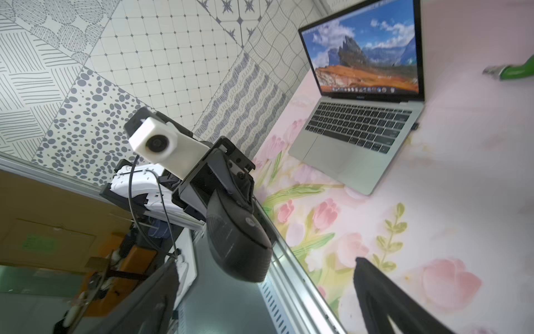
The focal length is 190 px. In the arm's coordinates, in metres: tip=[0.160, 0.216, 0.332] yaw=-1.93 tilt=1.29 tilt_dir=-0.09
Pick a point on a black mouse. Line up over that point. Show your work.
Black mouse: pixel (236, 240)
Going straight down, the gripper lands at: (417, 316)
Offset right in the picture ≈ -0.034 m
Offset up in the picture ≈ 0.025 m
Picture right, in the arm's axes = (cos(yaw), sin(yaw)) = (cos(-1.93), sin(-1.93)) = (-0.352, -0.936)
Picture up, in the arm's axes = (-sin(yaw), cos(yaw)) = (0.936, -0.352)
Move = offset right * picture right + offset up * picture up = -0.034 * (-0.352, -0.936) + 0.025 * (0.936, -0.352) = (0.035, 0.023) m
Target = tip + move = (0.160, 0.216) + (0.035, 0.023) = (0.195, 0.239) m
Distance to move = sqrt(0.035^2 + 0.023^2) = 0.042 m
Already lined up (within 0.02 m)? 0.042 >= 0.02, so no
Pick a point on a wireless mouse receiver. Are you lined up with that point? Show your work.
Wireless mouse receiver: pixel (415, 125)
Going straight down, the gripper lands at: (417, 316)
Offset right in the picture ≈ 0.130 m
Offset up in the picture ≈ 0.280 m
Picture right, in the arm's axes = (cos(yaw), sin(yaw)) = (cos(-1.93), sin(-1.93)) = (-0.352, -0.936)
Picture up, in the arm's axes = (-sin(yaw), cos(yaw)) = (0.936, -0.352)
Move = offset right * picture right + offset up * picture up = 0.130 * (-0.352, -0.936) + 0.280 * (0.936, -0.352) = (0.216, -0.220) m
Target = tip + move = (0.160, 0.216) + (0.216, -0.220) = (0.376, -0.004) m
Distance to move = sqrt(0.216^2 + (-0.220)^2) = 0.308 m
Lined up (within 0.02 m)? 0.308 >= 0.02, so no
